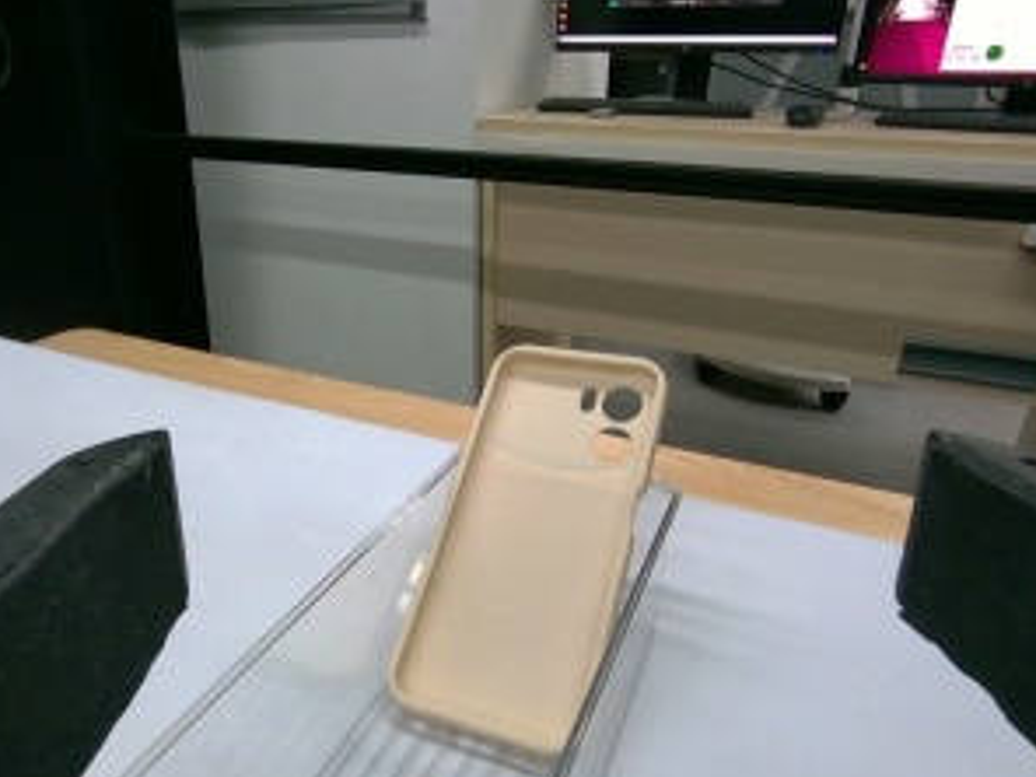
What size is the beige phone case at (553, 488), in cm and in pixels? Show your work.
Real size: about 16.9 cm
Endpoints: (473, 730), (598, 355)
Size in pixels = sqrt((598 - 473)^2 + (730 - 355)^2) = 395 px
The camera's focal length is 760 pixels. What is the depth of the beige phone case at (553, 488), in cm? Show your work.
Depth = focal length * real size / size in pixels = 760 * 16.9 / 395 = 32.5 cm
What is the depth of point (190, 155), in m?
1.445
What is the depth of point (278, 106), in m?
1.622
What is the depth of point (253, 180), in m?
1.758
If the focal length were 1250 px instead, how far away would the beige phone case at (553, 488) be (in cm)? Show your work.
Depth = focal length * real size / size in pixels = 1250 * 16.9 / 395 = 53.5 cm
